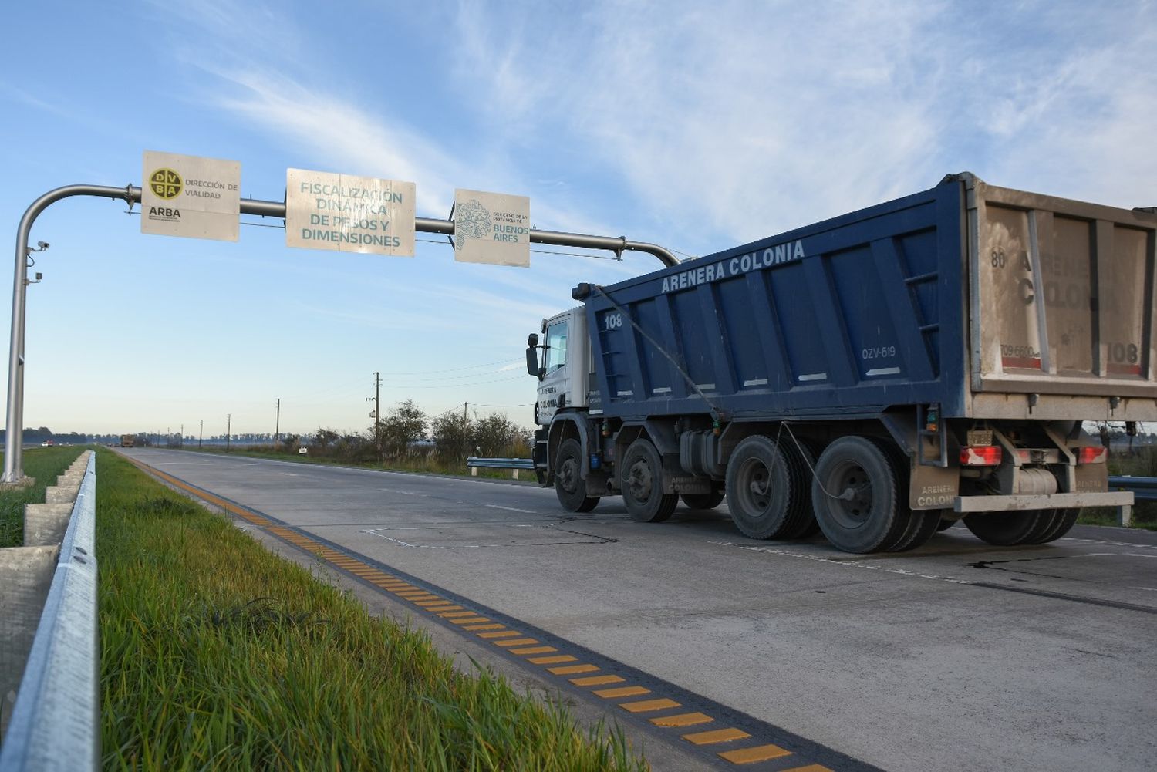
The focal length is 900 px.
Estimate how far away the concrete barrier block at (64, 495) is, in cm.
857.0
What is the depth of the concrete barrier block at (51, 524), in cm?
630.5
